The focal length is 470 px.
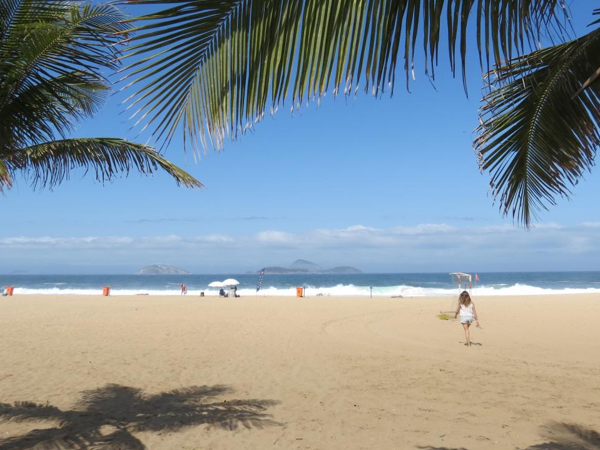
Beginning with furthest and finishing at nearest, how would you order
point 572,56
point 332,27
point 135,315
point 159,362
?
point 135,315, point 159,362, point 572,56, point 332,27

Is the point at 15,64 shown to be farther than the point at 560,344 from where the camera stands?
No

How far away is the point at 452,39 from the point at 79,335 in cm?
1250

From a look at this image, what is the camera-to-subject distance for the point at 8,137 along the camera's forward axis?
400 centimetres

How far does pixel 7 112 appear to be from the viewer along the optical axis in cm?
385

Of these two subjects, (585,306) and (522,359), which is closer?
(522,359)

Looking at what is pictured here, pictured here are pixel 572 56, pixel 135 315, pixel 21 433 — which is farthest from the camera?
pixel 135 315

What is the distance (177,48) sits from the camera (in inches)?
52.0

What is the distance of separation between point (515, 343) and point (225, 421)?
779cm

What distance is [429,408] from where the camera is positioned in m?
5.89

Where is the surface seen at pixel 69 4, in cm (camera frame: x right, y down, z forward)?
(-179, -171, 362)

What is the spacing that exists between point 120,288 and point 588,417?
2584 inches

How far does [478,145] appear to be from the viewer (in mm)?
2510

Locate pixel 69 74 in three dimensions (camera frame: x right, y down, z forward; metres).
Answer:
(-1.82, -1.19, 3.67)

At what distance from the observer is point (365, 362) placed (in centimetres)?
857

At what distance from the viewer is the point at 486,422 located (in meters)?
5.35

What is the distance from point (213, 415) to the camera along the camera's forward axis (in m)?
5.65

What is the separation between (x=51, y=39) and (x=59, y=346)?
27.5ft

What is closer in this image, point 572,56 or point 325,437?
point 572,56

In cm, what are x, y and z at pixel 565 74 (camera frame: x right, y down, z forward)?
(121, -69, 220)

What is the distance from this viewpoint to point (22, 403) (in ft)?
19.6

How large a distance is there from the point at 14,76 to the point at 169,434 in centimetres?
377

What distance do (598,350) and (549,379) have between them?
325cm
